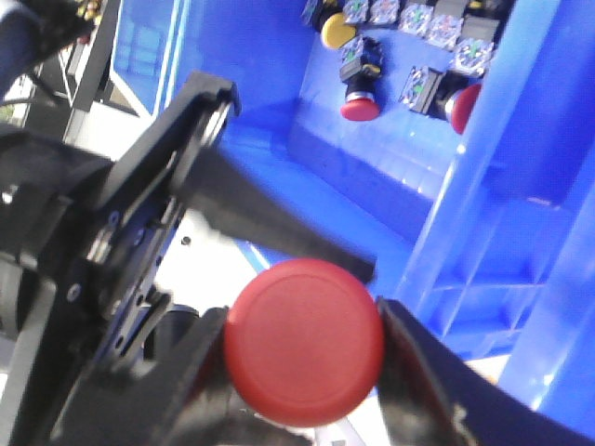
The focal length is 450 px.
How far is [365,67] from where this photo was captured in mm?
442

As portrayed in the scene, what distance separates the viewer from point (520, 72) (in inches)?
6.29

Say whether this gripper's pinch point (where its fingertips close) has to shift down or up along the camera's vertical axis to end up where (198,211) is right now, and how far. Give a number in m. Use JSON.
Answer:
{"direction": "up", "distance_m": 0.032}

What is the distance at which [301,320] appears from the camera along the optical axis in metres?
0.10

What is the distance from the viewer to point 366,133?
1.539ft

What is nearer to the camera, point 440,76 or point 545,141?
point 545,141

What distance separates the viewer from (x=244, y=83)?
541mm

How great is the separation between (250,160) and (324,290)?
1.473ft

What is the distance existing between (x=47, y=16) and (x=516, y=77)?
0.20m

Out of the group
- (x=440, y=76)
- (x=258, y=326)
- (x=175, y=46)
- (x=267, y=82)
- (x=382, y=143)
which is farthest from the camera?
(x=267, y=82)

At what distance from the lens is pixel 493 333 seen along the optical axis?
23.0 cm

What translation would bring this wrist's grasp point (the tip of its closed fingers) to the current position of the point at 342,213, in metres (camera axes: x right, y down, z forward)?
(0.040, -0.032, 0.332)

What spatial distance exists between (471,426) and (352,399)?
0.110ft

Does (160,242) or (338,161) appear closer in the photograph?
(160,242)

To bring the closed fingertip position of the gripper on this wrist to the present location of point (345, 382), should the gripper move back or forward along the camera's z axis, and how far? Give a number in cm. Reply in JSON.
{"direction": "back", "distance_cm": 2.3}

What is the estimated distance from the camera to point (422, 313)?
0.627ft

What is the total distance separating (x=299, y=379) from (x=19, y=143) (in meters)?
0.12

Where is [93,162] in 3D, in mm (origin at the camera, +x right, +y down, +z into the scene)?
(-72, -18, 158)

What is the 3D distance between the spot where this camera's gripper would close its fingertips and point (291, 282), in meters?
0.02

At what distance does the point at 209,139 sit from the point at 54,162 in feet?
0.17

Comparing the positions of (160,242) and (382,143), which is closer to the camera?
(160,242)

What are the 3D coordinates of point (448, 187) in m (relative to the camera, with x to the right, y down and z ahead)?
(0.057, -0.010, 0.176)

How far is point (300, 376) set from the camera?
0.09m

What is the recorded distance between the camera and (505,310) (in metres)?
0.24

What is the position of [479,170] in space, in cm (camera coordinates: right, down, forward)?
(6.6, -1.6, 17.0)

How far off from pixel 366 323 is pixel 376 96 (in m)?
0.39

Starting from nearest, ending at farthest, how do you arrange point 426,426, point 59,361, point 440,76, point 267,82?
point 426,426 → point 59,361 → point 440,76 → point 267,82
